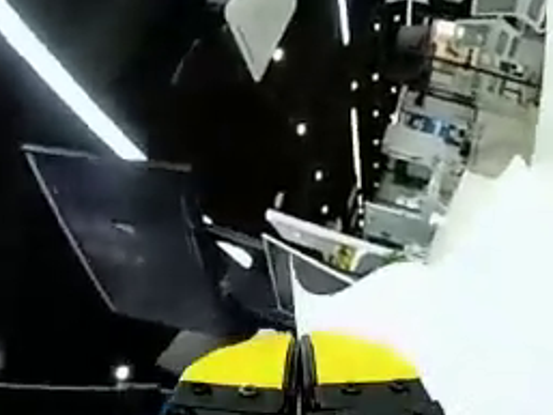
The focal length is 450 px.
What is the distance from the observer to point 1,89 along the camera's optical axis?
1.92 metres

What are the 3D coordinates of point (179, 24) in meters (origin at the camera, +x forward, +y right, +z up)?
(2.901, -0.684, 1.244)

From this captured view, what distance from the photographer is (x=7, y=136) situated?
2.06 m

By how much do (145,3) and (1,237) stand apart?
167.1cm

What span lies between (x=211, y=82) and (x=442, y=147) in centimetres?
340.8

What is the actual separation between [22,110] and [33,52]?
0.63 metres

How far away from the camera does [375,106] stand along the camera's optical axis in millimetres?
6028

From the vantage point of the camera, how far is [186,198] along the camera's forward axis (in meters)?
0.76

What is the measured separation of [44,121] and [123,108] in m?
0.63

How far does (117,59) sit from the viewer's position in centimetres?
255.0

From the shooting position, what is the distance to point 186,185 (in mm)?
750

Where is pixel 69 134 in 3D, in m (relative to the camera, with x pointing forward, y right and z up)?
(2.430, -1.209, 0.389)

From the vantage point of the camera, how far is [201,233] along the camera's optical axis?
820mm

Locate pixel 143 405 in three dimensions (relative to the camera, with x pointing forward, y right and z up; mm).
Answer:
(3794, -1221, -1865)

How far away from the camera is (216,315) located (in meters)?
1.03

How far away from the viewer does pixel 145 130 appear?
301.7 cm

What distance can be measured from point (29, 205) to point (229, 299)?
190.1 centimetres
